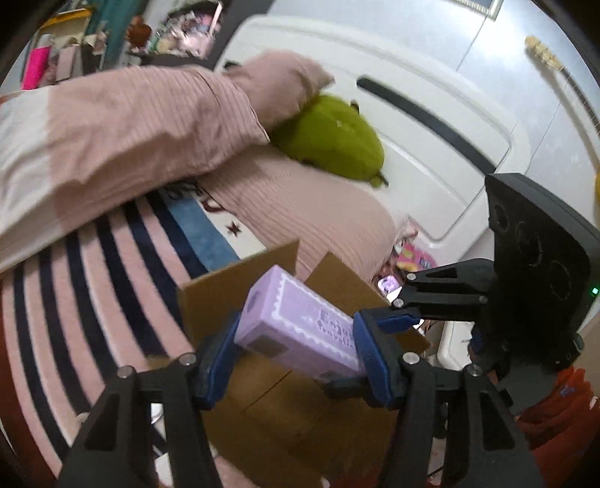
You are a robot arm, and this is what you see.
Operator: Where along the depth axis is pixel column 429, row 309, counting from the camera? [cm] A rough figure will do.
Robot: Approximately 12 centimeters
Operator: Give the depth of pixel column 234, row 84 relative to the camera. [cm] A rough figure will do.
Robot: Approximately 38 centimeters
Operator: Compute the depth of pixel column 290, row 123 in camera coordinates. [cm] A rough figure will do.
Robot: Approximately 54 centimeters
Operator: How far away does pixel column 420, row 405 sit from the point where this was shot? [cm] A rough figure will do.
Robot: Approximately 5 centimeters
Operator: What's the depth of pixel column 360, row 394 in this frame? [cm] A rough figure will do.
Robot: Approximately 9 centimeters
